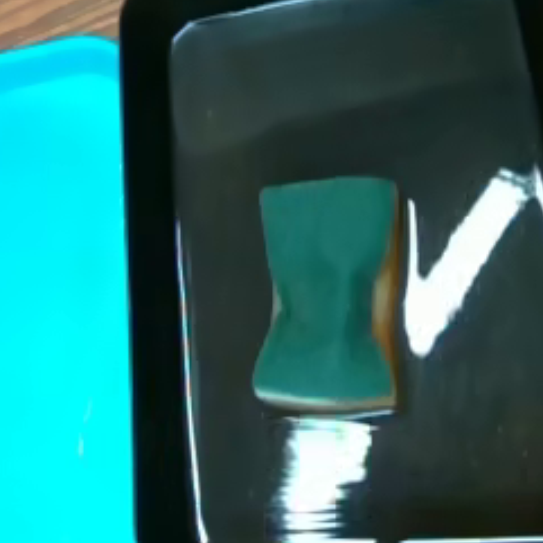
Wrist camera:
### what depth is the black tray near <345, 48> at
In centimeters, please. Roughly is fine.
roughly 35 cm

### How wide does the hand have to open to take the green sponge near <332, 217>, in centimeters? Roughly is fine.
roughly 5 cm

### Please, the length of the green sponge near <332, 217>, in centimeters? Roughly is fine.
roughly 9 cm

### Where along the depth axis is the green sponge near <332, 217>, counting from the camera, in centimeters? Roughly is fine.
roughly 30 cm

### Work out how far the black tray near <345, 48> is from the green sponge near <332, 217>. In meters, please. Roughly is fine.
roughly 0.09 m

